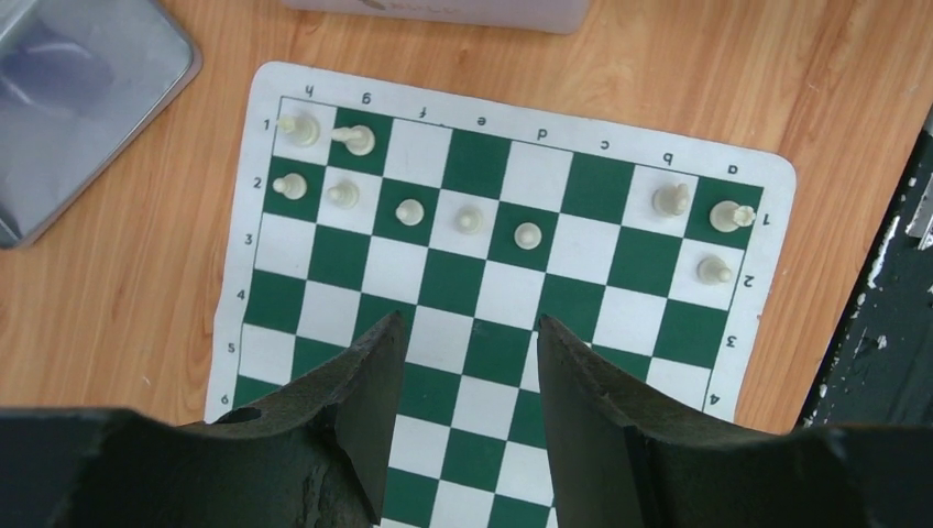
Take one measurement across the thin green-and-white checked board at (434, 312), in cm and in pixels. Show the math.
Actual size ≈ 33.4 cm
Edges: (224, 274), (744, 369)
Size in the image = √((744 − 224)² + (369 − 274)²) = 529 px
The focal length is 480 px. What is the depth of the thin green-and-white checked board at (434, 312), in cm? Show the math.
Distance = focal length × actual size / size in the image = 480 × 33.4 / 529 = 30.3 cm
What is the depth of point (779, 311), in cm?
28.1
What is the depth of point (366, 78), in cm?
29.2
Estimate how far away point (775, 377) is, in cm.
28.5
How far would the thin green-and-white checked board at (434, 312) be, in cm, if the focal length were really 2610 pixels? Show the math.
Distance = focal length × actual size / size in the image = 2610 × 33.4 / 529 = 164.8 cm
